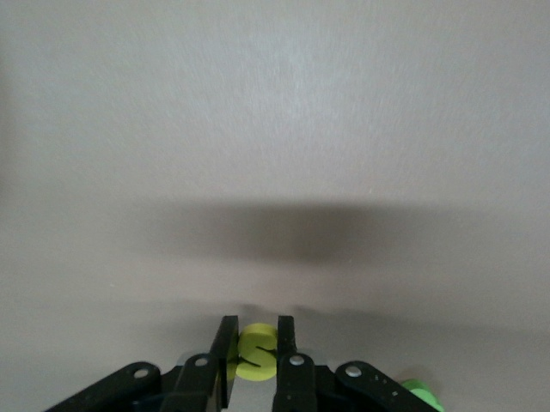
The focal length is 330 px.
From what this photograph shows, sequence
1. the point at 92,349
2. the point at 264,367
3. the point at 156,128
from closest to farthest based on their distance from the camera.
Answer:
1. the point at 264,367
2. the point at 156,128
3. the point at 92,349

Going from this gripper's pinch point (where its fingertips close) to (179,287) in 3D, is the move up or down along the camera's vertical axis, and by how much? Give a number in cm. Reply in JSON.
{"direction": "up", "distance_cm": 2.0}

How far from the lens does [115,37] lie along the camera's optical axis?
0.534 ft

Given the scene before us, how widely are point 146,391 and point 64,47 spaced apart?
16.5 centimetres

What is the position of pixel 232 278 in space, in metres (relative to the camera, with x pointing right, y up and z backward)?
(-0.024, -0.037, -0.178)

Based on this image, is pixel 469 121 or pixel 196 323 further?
pixel 196 323

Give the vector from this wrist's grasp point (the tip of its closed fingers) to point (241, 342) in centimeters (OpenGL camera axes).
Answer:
(-0.6, 0.4, 1.7)

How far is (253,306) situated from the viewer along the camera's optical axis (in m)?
0.180

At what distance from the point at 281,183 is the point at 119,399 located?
4.36 inches

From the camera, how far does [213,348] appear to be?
13.0cm

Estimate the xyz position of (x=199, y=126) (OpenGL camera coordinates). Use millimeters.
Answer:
(-39, 42, -167)

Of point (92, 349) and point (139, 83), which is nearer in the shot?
point (139, 83)

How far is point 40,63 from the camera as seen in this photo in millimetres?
167

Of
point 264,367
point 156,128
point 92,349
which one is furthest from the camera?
point 92,349

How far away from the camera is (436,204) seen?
0.166 meters

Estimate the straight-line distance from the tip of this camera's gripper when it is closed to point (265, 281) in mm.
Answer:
28

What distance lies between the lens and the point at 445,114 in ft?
0.522

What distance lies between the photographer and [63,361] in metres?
0.192

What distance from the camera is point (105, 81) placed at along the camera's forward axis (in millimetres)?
166

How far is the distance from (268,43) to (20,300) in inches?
7.70

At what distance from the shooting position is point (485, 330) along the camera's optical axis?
0.175 metres

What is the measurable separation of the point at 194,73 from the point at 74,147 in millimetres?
74

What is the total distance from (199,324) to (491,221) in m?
0.162

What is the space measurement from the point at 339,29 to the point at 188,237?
0.127 meters

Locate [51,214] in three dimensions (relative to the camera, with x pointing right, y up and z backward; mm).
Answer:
(-122, -2, -178)

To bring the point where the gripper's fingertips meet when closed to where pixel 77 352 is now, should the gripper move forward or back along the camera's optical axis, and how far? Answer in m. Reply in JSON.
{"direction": "forward", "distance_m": 0.026}
